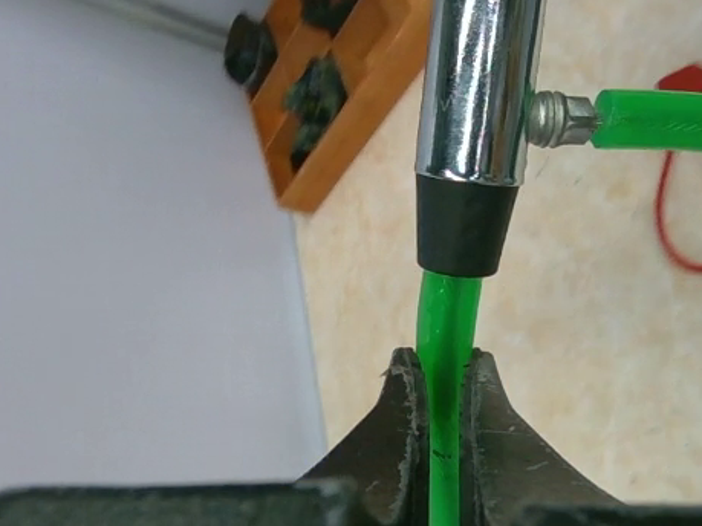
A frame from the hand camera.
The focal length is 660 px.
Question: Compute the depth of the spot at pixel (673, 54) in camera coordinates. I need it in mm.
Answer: Estimated at 442 millimeters.

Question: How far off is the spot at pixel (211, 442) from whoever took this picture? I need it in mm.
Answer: That's 706 millimeters.

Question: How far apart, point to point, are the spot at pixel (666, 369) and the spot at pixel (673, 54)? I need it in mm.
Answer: ~222 millimeters

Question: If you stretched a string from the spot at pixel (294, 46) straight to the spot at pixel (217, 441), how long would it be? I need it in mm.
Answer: 461 millimeters

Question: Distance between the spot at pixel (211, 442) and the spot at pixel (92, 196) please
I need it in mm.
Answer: I'd say 294 millimeters.

